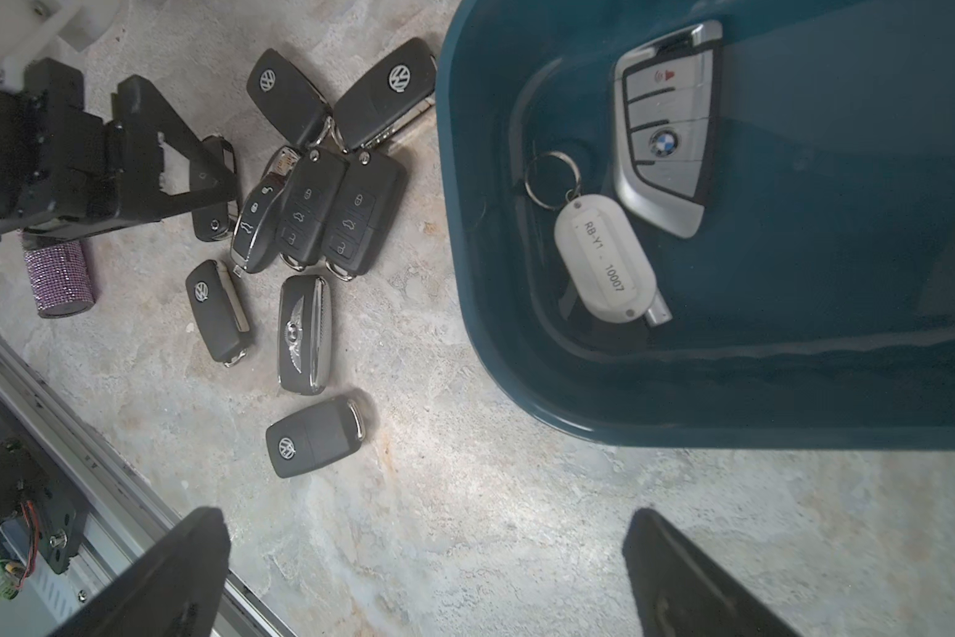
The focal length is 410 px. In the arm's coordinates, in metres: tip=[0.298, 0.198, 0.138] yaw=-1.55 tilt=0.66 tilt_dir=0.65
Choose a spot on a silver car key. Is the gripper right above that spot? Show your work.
Silver car key: pixel (666, 128)
Where the gripper would land: (529, 405)
Offset right in the picture ≈ 0.060 m
Offset up in the picture ≈ 0.115 m
Picture right, in the arm's axes = (cos(yaw), sin(yaw)) = (cos(-1.55), sin(-1.55)) = (0.021, -1.000)
Picture up, in the arm's axes = (-sin(yaw), cos(yaw)) = (1.000, 0.021)
Move = offset right × picture right + offset up × picture up = 0.060 × (0.021, -1.000) + 0.115 × (1.000, 0.021) = (0.116, -0.058) m
Goal = tip + move = (0.298, 0.198) + (0.116, -0.058) = (0.414, 0.140) m
Length of the move = √(0.116² + (-0.058)²) = 0.130 m
Lined up (within 0.02 m)? 0.130 ≥ 0.02, so no
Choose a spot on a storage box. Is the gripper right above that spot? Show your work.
Storage box: pixel (809, 383)
Where the gripper would land: (529, 405)
Offset right in the picture ≈ 0.101 m
Offset up in the picture ≈ 0.022 m
Picture right, in the arm's axes = (cos(yaw), sin(yaw)) = (cos(-1.55), sin(-1.55)) = (0.021, -1.000)
Picture up, in the arm's axes = (-sin(yaw), cos(yaw)) = (1.000, 0.021)
Move = offset right × picture right + offset up × picture up = 0.101 × (0.021, -1.000) + 0.022 × (1.000, 0.021) = (0.024, -0.101) m
Goal = tip + move = (0.298, 0.198) + (0.024, -0.101) = (0.322, 0.097) m
Length of the move = √(0.024² + (-0.101)²) = 0.104 m
Lined up (within 0.02 m)? 0.104 ≥ 0.02, so no
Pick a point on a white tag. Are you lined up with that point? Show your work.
White tag: pixel (603, 255)
Where the gripper would land: (529, 405)
Offset right in the picture ≈ 0.035 m
Offset up in the picture ≈ 0.067 m
Picture right, in the arm's axes = (cos(yaw), sin(yaw)) = (cos(-1.55), sin(-1.55)) = (0.021, -1.000)
Picture up, in the arm's axes = (-sin(yaw), cos(yaw)) = (1.000, 0.021)
Move = offset right × picture right + offset up × picture up = 0.035 × (0.021, -1.000) + 0.067 × (1.000, 0.021) = (0.068, -0.034) m
Goal = tip + move = (0.298, 0.198) + (0.068, -0.034) = (0.366, 0.164) m
Length of the move = √(0.068² + (-0.034)²) = 0.076 m
Lined up (within 0.02 m)? 0.076 ≥ 0.02, so no
